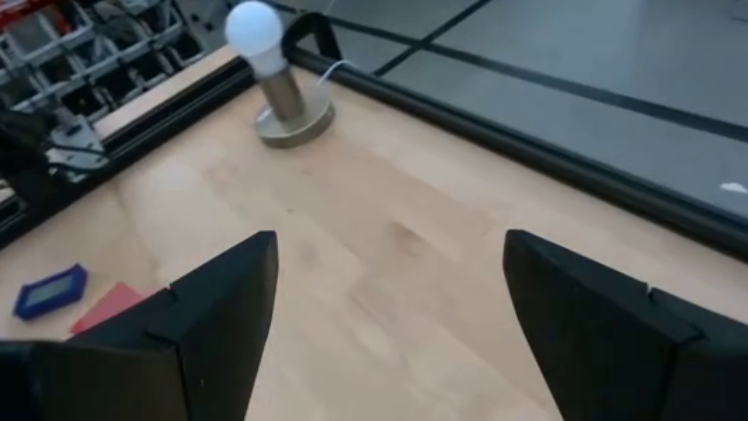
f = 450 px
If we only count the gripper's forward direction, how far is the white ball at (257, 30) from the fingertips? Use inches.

15.1

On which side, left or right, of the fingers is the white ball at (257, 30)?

left

